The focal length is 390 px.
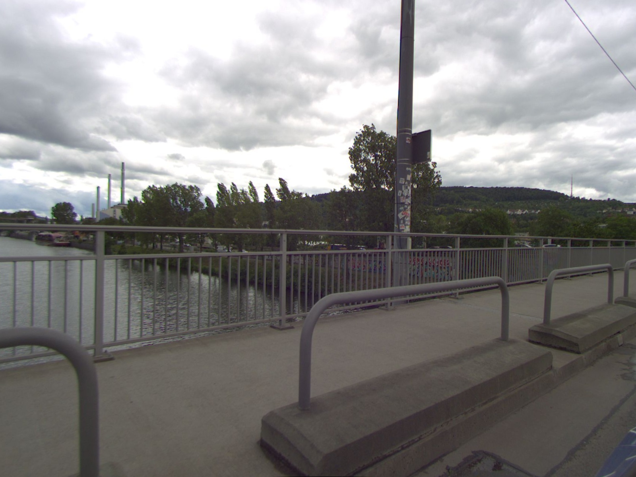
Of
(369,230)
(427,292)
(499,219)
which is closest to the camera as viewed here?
(369,230)

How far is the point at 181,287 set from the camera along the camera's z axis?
466cm

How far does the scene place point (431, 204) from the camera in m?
65.5

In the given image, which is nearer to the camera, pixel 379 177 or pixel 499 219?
pixel 499 219

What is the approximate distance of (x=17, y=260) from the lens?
12.0 ft

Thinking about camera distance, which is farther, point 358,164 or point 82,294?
point 358,164

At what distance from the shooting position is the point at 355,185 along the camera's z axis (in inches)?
2713

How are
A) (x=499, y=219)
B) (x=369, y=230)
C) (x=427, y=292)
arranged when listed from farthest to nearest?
(x=499, y=219)
(x=427, y=292)
(x=369, y=230)

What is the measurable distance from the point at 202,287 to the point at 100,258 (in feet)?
3.72

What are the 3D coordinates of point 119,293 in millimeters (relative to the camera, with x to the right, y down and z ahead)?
(-2074, 559, 4192)

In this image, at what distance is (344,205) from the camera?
7723cm

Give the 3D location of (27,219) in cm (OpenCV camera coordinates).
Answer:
(-266, -17, 367)

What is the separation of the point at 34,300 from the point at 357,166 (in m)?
63.8

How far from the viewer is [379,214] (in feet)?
199

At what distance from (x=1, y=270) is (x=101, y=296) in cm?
83

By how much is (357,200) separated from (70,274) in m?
69.5

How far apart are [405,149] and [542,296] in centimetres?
440

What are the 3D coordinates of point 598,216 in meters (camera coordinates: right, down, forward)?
(32.81, -2.56, 45.45)

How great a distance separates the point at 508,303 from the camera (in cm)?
768

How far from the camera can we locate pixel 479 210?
5405 cm

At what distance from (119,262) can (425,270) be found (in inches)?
210

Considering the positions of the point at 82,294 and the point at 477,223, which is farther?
the point at 477,223

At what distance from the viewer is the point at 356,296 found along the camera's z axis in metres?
64.1
